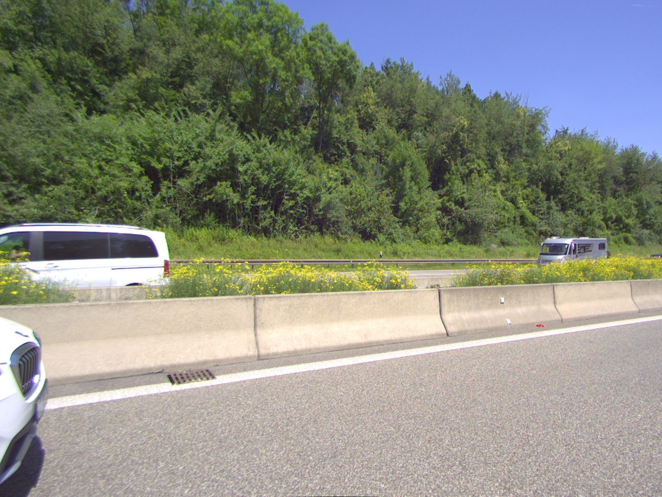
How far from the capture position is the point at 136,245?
910cm

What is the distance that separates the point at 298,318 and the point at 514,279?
5.62 meters

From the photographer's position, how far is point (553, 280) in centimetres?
923

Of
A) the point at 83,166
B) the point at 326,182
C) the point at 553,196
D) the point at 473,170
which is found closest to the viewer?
the point at 83,166

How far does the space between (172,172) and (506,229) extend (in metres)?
38.3

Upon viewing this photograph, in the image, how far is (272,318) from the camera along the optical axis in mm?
5790

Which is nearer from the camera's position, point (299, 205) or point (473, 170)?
point (299, 205)

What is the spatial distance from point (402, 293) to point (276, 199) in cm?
3125

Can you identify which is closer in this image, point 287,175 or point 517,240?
point 287,175

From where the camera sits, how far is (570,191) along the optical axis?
6087cm

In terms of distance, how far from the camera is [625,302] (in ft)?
34.9

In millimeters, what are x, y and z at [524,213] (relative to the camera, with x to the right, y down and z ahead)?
(25638, -4392, 53290)

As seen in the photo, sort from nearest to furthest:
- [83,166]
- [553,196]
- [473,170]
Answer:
[83,166] < [473,170] < [553,196]

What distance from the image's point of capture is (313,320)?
612 centimetres

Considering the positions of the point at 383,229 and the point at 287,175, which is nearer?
the point at 287,175

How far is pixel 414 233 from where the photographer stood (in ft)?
140

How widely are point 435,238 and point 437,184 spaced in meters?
11.2

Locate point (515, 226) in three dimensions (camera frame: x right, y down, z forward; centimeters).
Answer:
(2414, -273, 5275)

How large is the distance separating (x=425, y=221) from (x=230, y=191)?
863 inches

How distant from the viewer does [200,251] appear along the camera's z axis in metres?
9.42

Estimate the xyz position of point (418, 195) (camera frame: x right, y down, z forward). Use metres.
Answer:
(10.24, -5.93, 47.29)

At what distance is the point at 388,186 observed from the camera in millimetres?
44532

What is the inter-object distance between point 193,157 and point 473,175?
34.1 m
